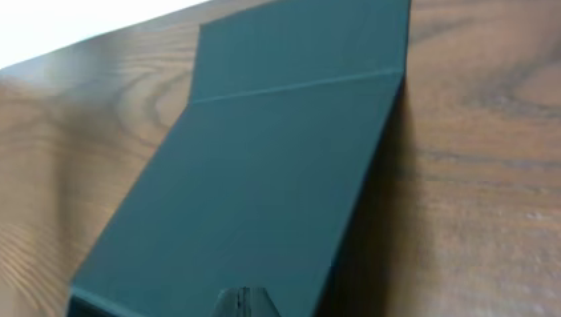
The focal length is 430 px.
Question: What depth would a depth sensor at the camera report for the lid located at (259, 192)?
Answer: I'd say 25.1 cm.

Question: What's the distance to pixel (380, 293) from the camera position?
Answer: Depth: 23.9 cm.

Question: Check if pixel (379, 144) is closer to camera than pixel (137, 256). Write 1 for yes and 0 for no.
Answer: 1

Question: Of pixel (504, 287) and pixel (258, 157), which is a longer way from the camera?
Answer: I'd go with pixel (258, 157).

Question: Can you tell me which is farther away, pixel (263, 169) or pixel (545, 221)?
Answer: Pixel (263, 169) is more distant.

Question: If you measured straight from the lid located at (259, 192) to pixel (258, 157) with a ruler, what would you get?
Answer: I get 3.1 cm.

